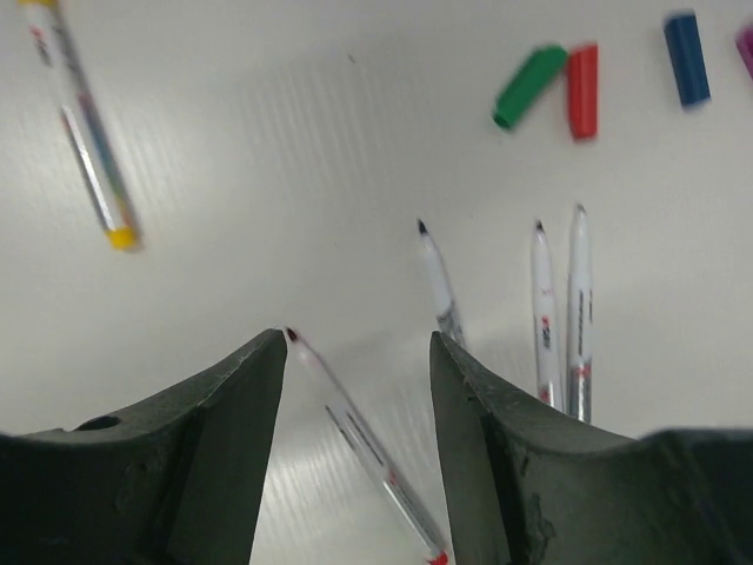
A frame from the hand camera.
To approach the white pen at x=579, y=285 from the side facing the yellow cap at x=124, y=238, do I come in from the right or left, in the camera view? -> left
Rotate this picture by 180°. Which side is the yellow cap at x=124, y=238 on relative to the white pen at x=579, y=285, left or right? -> right
